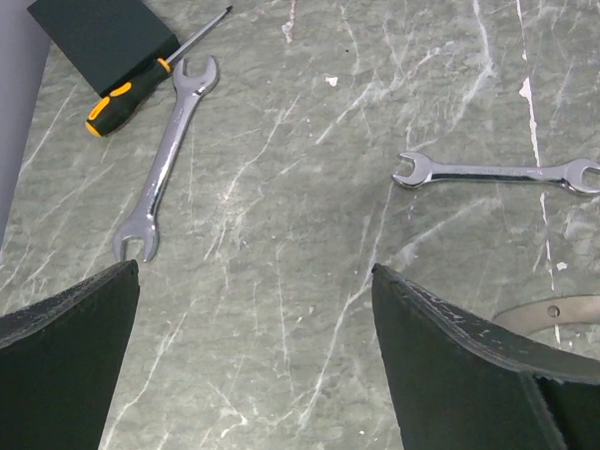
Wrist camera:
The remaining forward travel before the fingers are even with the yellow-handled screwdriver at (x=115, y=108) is 0.272 m.
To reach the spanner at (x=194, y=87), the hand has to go left.
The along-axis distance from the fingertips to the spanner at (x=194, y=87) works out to 0.302 m.
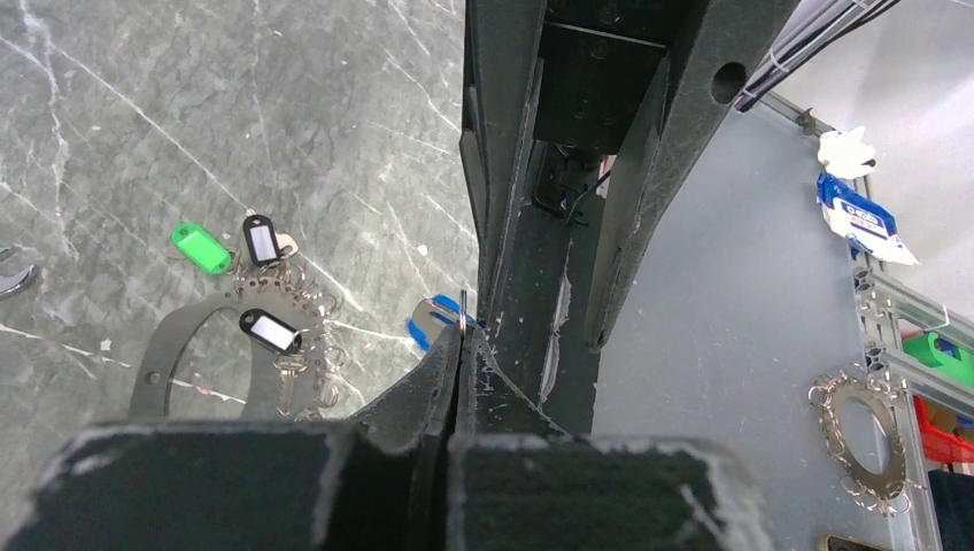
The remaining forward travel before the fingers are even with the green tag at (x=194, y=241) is 0.176 m.
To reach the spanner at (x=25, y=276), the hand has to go left.
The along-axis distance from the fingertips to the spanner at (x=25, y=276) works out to 0.124 m.
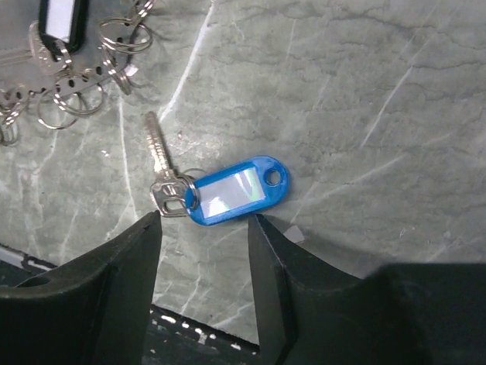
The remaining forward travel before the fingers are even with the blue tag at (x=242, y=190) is 0.008 m.
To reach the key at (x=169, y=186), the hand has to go left.
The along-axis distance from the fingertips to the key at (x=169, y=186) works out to 0.021 m.
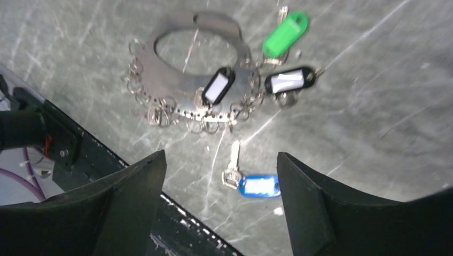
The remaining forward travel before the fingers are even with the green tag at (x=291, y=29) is 0.125 m.
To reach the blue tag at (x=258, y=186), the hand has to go right.
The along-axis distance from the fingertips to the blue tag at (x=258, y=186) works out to 0.029 m.
